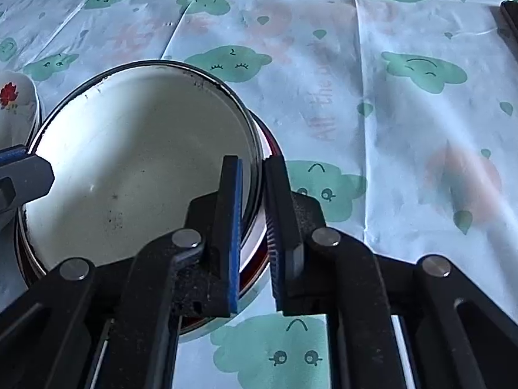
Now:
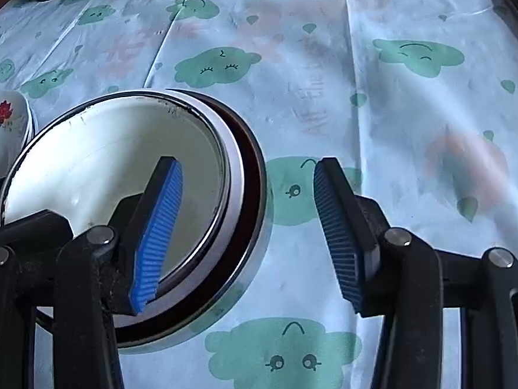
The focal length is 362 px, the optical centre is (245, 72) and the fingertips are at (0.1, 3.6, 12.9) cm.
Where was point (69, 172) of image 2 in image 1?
[84, 148]
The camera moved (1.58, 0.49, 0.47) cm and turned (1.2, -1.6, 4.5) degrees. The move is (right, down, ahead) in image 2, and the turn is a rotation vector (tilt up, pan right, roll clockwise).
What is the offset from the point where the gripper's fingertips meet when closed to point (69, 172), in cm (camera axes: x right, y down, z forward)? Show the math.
In image 1: (84, 148)
Lens distortion: too large to triangulate
Depth ≈ 16.0 cm
Right of the camera ≈ -8.8 cm
Down from the camera ≈ 5.0 cm
From the fingertips = (right, down, depth) - fingertips = (-8.8, 5.0, 16.0) - (0.1, 3.6, 12.9) = (-8.9, 1.4, 3.1) cm
Between the fingers? no
